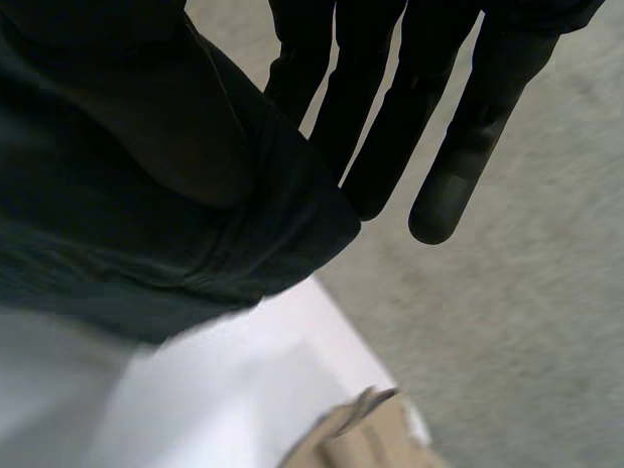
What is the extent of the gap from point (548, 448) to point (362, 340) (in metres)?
0.375

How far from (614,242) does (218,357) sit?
2.078 feet

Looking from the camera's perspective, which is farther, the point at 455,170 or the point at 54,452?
the point at 54,452

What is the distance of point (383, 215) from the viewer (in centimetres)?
75.2

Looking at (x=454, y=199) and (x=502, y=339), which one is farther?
(x=502, y=339)

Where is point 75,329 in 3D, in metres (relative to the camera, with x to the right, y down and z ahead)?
(-0.206, 0.083, 0.343)

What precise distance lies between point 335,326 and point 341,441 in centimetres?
37.0

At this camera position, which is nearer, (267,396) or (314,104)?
(267,396)

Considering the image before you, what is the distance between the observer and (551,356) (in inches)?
27.04

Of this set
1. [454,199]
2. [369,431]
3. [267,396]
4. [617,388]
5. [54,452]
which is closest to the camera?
[454,199]

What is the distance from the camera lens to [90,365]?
1.092 ft

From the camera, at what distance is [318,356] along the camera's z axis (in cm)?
61.8

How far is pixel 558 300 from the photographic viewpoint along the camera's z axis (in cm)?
67.2

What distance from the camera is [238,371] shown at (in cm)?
46.1

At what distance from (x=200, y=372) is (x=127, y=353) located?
82 millimetres

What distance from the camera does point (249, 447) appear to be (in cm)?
40.5

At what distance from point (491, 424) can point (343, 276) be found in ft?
1.264

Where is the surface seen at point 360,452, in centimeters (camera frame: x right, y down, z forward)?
(4.5, 20.3, 36.8)

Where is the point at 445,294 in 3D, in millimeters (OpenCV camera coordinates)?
(245, 111, 733)

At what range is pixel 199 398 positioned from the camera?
396 millimetres

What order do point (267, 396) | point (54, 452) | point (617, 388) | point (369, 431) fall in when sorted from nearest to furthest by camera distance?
1. point (54, 452)
2. point (369, 431)
3. point (267, 396)
4. point (617, 388)

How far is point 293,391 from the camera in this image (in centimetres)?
51.7

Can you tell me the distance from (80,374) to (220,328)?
0.594 feet
